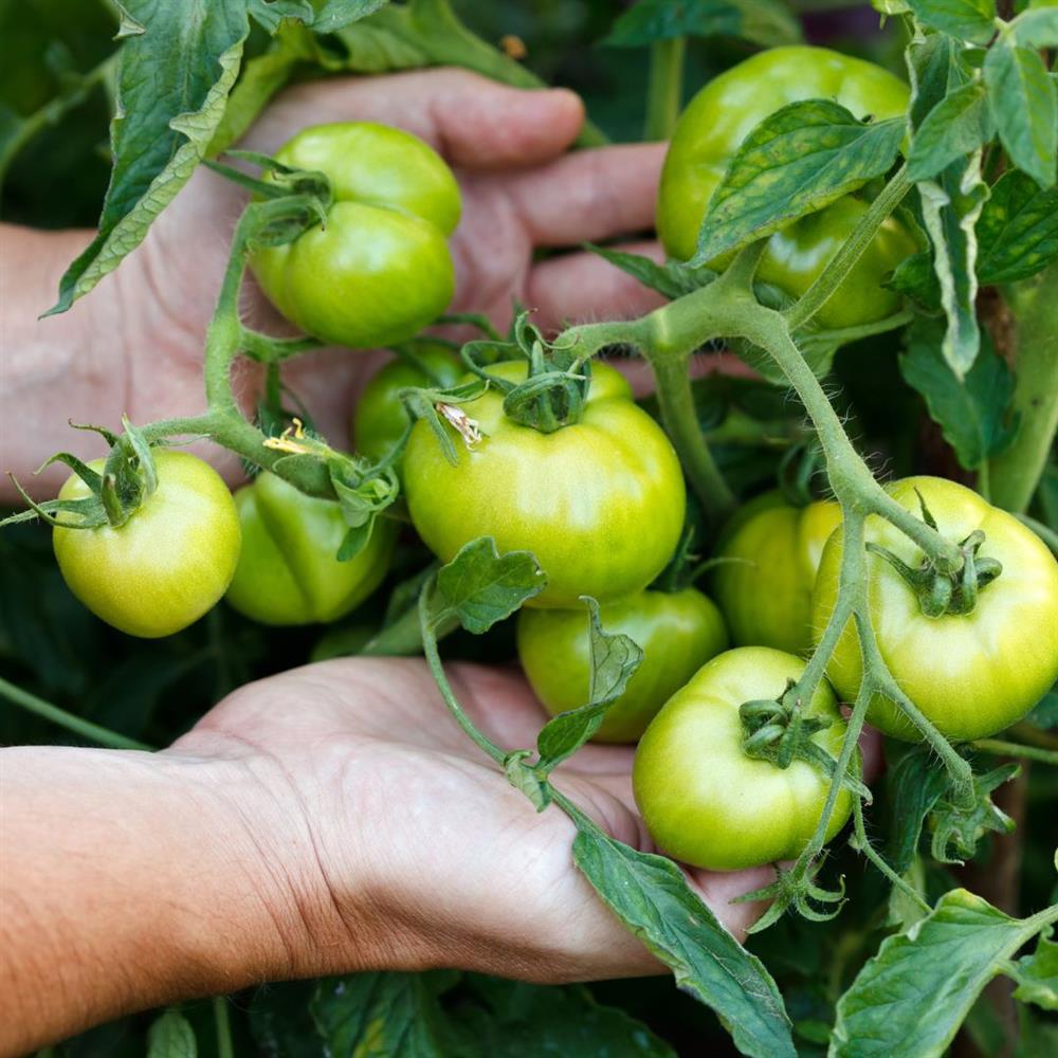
Please give distance of the tomato leaf at (x=955, y=254) from the green stem at (x=840, y=445). A rough figure will do. That's roughly 6 centimeters.
Could you tell me the width of the large green tomato at (x=557, y=492)? A rough figure will do. I'd put it at 8 centimeters.
